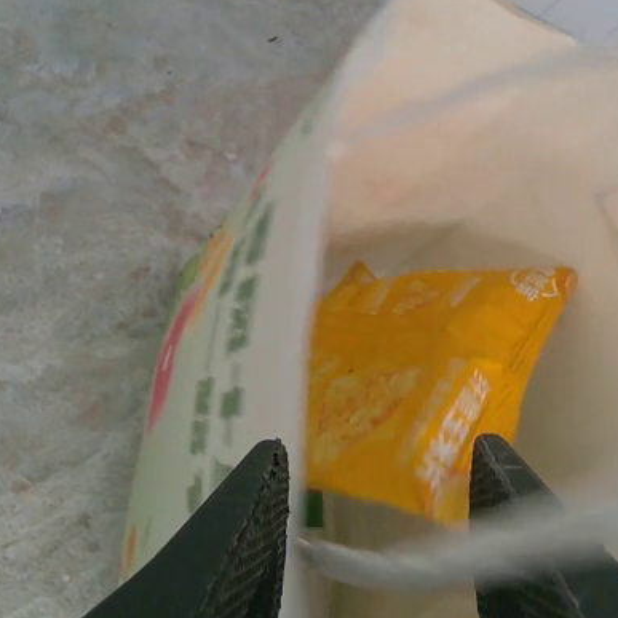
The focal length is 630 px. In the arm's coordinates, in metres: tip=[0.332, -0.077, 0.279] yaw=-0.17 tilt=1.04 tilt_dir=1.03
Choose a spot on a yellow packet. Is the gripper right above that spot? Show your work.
Yellow packet: pixel (414, 403)
Going straight down, the gripper lands at: (94, 529)
Error right in the picture ≈ 0.060 m
Error up in the picture ≈ 0.032 m
Picture right, in the arm's axes = (cos(yaw), sin(yaw)) = (cos(-0.17), sin(-0.17)) = (0.986, -0.169)
Picture up, in the arm's axes = (-sin(yaw), cos(yaw)) = (0.169, 0.986)
Move = error right · picture right + error up · picture up = 0.060 · (0.986, -0.169) + 0.032 · (0.169, 0.986) = (0.065, 0.021) m
Target = tip + move = (0.332, -0.077) + (0.065, 0.021) = (0.397, -0.056) m
Length of the move = √(0.065² + 0.021²) = 0.068 m
Lined up (within 0.02 m)? 0.068 ≥ 0.02, so no
